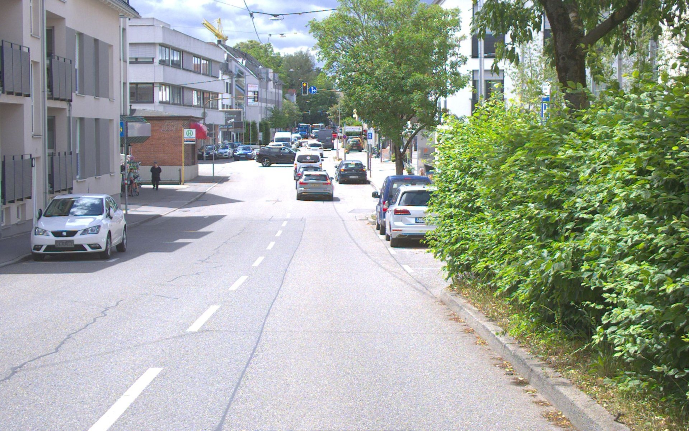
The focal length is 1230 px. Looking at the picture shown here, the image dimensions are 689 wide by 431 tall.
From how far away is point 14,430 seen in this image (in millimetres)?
7659

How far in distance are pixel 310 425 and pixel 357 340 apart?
4.52m

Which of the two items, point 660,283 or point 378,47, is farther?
point 378,47

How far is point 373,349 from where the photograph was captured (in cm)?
1172

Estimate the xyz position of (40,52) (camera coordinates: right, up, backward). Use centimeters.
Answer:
(-857, 445, -3484)

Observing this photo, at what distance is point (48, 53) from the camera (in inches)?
1421

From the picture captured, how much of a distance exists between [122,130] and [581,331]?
40208 mm

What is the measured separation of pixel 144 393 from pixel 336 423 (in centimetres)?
176

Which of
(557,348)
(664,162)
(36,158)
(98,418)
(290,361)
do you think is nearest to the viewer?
(664,162)

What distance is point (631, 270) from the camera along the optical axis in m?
6.45

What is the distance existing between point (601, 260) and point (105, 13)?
38701mm

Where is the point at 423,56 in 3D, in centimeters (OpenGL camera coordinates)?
(281, 534, -4265)

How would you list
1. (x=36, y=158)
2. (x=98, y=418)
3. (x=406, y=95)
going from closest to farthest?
(x=98, y=418) < (x=36, y=158) < (x=406, y=95)

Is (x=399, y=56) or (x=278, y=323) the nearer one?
(x=278, y=323)

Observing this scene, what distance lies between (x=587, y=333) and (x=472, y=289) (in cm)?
565

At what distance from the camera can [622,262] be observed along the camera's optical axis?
7588mm

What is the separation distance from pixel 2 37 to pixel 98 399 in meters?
23.9

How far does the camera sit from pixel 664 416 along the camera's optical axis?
288 inches

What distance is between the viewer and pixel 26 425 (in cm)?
783

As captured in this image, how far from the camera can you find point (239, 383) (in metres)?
9.71

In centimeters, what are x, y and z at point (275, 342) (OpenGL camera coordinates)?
(-66, -129, -1214)

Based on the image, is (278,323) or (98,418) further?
(278,323)

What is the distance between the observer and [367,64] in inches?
1708
